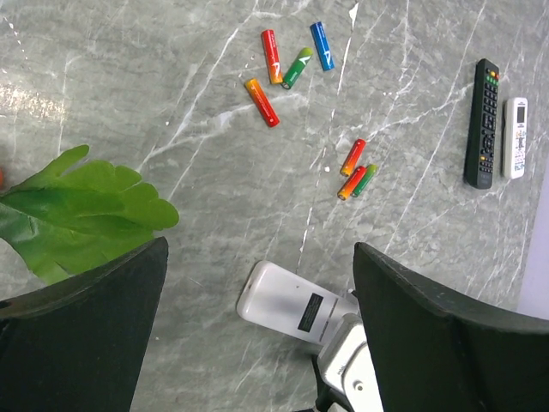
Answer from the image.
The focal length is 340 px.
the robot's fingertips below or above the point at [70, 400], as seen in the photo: Above.
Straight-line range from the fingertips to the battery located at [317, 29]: 24.8 centimeters.
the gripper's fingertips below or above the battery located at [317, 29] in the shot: Below.
